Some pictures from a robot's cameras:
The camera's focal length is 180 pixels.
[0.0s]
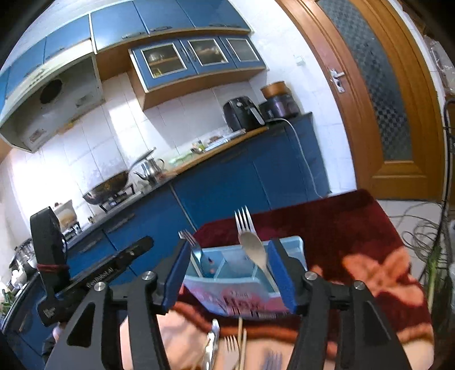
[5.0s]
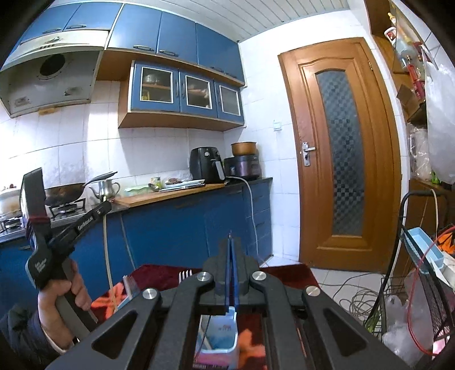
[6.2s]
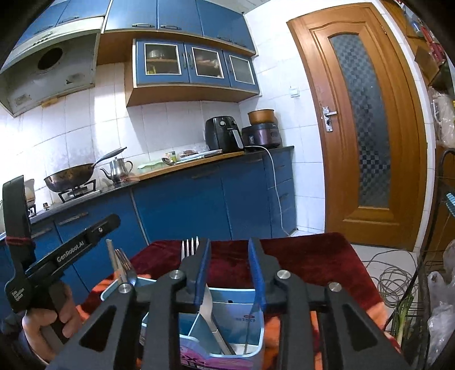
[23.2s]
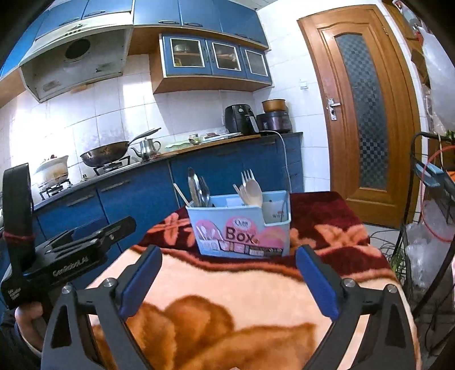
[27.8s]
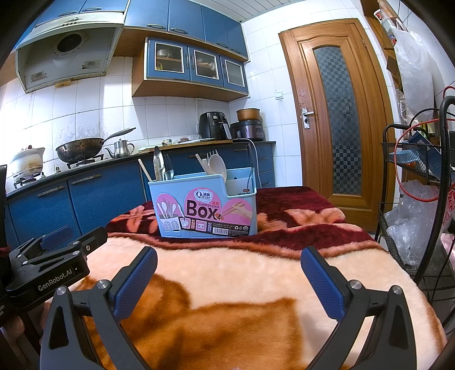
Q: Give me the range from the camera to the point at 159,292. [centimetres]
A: 16.5
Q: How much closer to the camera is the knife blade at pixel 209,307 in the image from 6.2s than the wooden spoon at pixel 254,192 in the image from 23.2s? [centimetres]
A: 17.2
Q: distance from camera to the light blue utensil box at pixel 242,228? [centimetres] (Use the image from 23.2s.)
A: 29.6
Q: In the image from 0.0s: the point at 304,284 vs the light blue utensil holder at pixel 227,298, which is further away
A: light blue utensil holder at pixel 227,298
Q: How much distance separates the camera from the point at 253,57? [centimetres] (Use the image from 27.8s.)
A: 138.1
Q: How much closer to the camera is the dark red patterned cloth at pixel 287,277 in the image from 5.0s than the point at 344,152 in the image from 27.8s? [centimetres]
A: 70.4
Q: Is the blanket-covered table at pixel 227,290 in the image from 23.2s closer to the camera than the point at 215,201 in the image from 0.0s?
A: yes
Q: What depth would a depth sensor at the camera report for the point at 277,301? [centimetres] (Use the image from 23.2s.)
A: 20.6
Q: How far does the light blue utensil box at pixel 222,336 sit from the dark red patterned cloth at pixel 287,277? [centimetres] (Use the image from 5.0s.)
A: 25.6
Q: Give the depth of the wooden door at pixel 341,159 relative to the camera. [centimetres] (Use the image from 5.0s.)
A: 104.1
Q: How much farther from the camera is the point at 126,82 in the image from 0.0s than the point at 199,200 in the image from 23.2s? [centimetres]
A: 60.3
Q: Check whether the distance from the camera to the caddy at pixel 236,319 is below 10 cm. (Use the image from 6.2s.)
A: no
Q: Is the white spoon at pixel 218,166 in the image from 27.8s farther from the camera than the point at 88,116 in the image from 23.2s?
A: no
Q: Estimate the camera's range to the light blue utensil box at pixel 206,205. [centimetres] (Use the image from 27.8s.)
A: 27.8
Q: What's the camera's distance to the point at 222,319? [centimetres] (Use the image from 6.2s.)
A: 16.8
